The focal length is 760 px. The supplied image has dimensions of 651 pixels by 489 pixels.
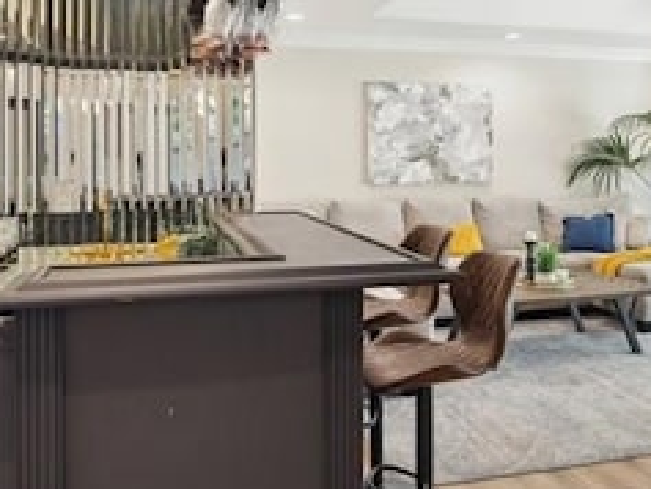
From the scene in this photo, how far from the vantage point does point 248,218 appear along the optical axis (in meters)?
3.22

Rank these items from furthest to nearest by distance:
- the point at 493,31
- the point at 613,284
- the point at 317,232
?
the point at 493,31 → the point at 613,284 → the point at 317,232

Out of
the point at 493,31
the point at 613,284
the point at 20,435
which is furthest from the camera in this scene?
the point at 493,31

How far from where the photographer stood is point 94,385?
1.68 m

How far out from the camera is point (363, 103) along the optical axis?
670 cm

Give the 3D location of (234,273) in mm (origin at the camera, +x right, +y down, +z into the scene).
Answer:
(-176, 52, 1625)

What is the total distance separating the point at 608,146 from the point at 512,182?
974 mm

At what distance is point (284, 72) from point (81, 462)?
17.2 feet

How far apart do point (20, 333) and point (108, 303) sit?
226 mm

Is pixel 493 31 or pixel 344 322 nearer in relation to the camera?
pixel 344 322

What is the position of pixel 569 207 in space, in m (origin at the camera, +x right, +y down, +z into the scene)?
(2.25, -0.35, 6.69)

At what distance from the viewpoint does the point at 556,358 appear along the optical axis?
15.8 ft

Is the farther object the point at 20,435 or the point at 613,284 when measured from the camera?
the point at 613,284

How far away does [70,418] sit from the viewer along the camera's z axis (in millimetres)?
1678

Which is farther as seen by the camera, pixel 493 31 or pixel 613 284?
pixel 493 31

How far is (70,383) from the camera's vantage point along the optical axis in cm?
167

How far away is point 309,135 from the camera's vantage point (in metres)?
6.64

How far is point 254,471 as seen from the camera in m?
1.75

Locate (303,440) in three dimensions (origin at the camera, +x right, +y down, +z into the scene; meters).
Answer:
(-0.03, 0.43, 1.76)

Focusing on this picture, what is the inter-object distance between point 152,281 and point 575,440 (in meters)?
2.56

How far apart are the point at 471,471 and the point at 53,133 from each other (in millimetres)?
2251

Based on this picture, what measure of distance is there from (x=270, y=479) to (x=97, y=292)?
574mm

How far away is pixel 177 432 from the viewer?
1.71 m
